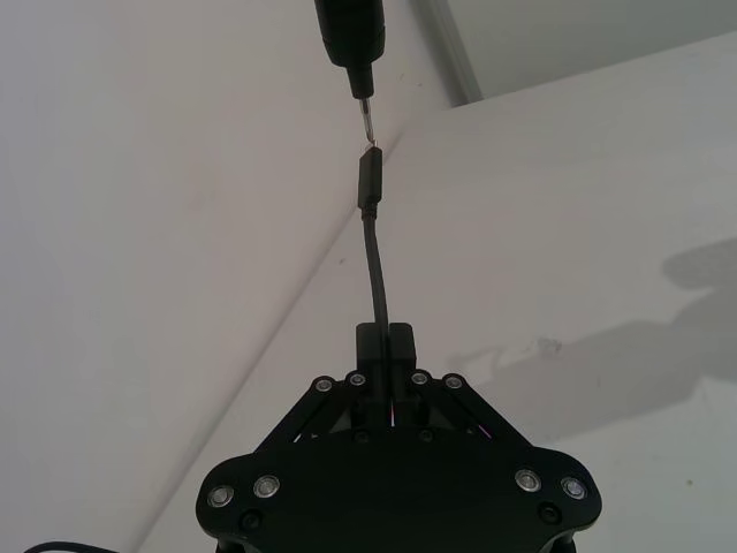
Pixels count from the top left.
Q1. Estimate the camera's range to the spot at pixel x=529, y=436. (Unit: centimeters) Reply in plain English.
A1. The spot at pixel x=529, y=436 appears at a camera distance of 29.3 cm.

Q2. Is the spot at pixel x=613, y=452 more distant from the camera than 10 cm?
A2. Yes

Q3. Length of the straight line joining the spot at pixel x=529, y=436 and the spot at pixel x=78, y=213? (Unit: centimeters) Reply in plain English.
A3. In the real scene, the spot at pixel x=529, y=436 and the spot at pixel x=78, y=213 are separated by 39.8 cm, point to point.

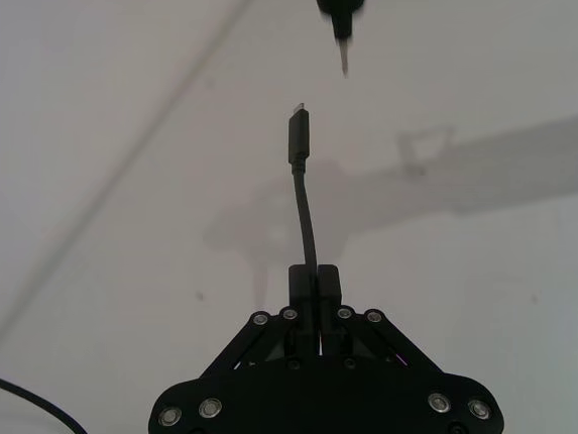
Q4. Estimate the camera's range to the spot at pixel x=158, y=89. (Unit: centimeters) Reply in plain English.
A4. The spot at pixel x=158, y=89 appears at a camera distance of 49.6 cm.

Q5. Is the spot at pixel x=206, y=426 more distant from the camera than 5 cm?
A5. Yes

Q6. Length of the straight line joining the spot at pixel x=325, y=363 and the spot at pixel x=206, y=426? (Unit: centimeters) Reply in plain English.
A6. In the real scene, the spot at pixel x=325, y=363 and the spot at pixel x=206, y=426 are separated by 3.6 cm, point to point.

